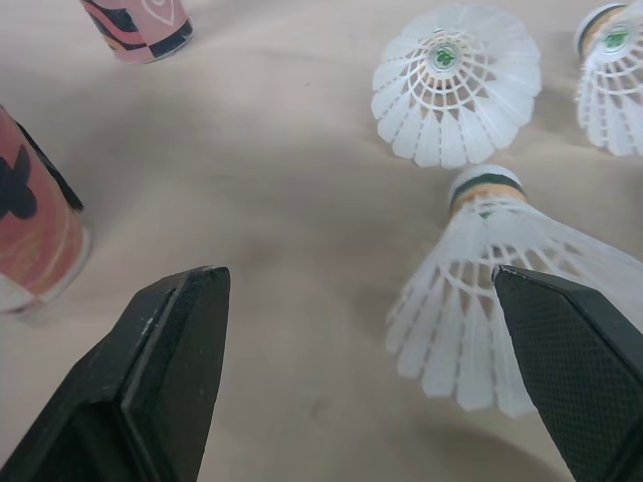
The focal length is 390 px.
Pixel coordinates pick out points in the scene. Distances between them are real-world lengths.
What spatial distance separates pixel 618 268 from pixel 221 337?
0.121 m

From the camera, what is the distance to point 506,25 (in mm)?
170

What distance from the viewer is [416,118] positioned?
0.610ft

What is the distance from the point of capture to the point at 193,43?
11.99 inches

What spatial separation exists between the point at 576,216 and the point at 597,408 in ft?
0.347

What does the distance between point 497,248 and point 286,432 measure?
3.39 inches

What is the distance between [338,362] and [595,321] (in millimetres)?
76

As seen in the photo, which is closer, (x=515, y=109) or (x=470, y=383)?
(x=470, y=383)

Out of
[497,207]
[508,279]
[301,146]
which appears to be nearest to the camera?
[508,279]

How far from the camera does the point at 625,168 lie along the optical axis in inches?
6.26

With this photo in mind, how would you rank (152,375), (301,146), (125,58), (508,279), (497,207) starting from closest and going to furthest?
(152,375) < (508,279) < (497,207) < (301,146) < (125,58)

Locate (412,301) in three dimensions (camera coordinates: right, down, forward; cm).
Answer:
(3.0, 2.0, 13.1)

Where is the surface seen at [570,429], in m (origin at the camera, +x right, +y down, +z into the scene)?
(0.045, 0.034, 0.071)

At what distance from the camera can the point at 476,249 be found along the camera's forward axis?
12.7 centimetres

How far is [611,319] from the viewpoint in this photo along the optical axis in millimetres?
66

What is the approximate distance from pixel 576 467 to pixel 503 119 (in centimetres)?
15.0

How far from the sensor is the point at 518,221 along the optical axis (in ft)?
0.426

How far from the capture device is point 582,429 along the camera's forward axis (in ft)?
0.222

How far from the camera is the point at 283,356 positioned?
0.127m

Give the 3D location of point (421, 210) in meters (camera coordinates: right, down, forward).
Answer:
(0.041, -0.012, 0.160)

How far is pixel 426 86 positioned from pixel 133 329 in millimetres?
169

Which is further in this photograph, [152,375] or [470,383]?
[470,383]

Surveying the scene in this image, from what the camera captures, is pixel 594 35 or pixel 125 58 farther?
pixel 125 58
